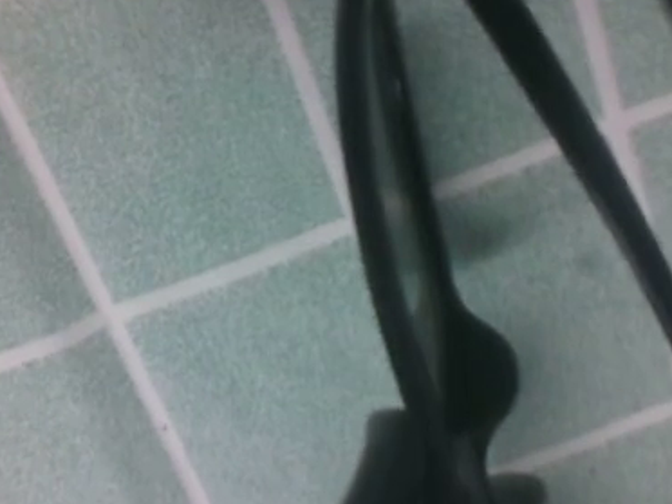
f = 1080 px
**Question:** Depth estimate for the spot at pixel x=405, y=145, please.
**Answer:** 156 millimeters

**Question:** Tell me the distance from the viewpoint to the spot at pixel x=242, y=221.
**Answer:** 157 millimeters

**Question:** How far apart, point to point, are the spot at pixel x=405, y=145 and the spot at pixel x=257, y=232?
**Answer:** 25 millimeters

**Question:** Could you estimate how far the spot at pixel x=121, y=488 is from the camera?
**Answer:** 169 millimeters

